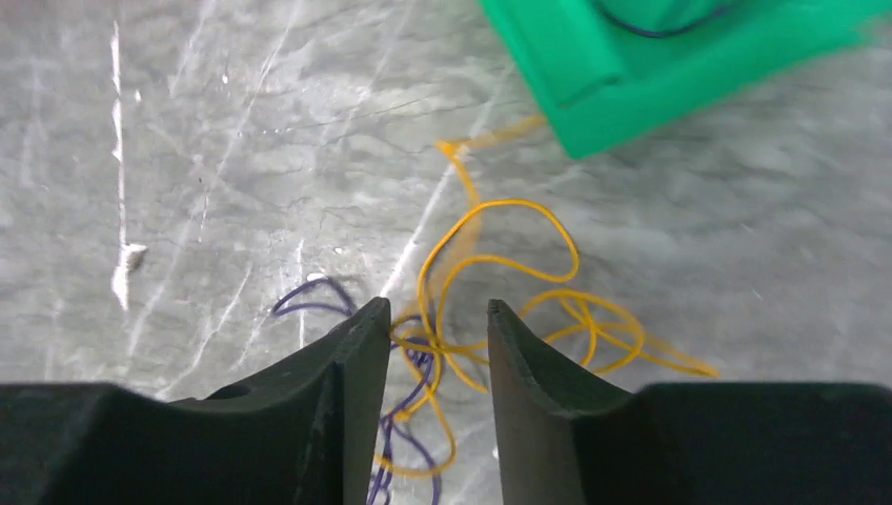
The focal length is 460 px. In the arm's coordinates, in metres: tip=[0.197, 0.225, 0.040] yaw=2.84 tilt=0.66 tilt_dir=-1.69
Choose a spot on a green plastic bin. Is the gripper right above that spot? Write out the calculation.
Green plastic bin: pixel (614, 79)
Going straight down, the gripper lands at: (450, 282)
Gap right in the picture ≈ 0.049 m
Gap up in the picture ≈ 0.068 m
Picture right, in the arm's axes = (cos(yaw), sin(yaw)) = (cos(2.84), sin(2.84)) = (-0.955, 0.297)
Picture up, in the arm's axes = (-sin(yaw), cos(yaw)) = (-0.297, -0.955)
Move = gap right × picture right + gap up × picture up = 0.049 × (-0.955, 0.297) + 0.068 × (-0.297, -0.955) = (-0.067, -0.050) m
Goal = tip + move = (0.197, 0.225) + (-0.067, -0.050) = (0.130, 0.175) m
Distance to move = √((-0.067)² + (-0.050)²) = 0.084 m
Lined up (within 0.02 m)? 0.084 ≥ 0.02, so no
